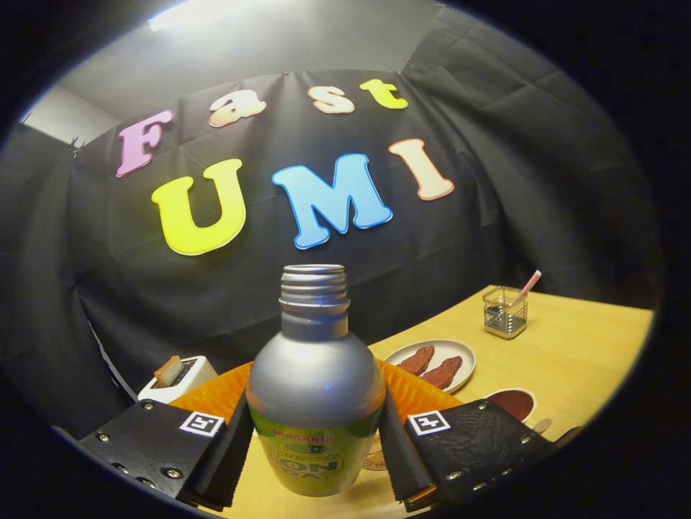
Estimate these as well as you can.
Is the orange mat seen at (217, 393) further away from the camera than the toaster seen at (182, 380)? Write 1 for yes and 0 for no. 0
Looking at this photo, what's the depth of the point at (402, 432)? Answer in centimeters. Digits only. 6.2
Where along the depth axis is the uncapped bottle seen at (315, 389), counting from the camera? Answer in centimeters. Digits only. 7.6
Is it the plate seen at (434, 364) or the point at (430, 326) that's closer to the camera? plate seen at (434, 364)
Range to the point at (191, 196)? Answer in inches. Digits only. 22.3
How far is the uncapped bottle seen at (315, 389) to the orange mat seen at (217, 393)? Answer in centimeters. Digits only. 5.3
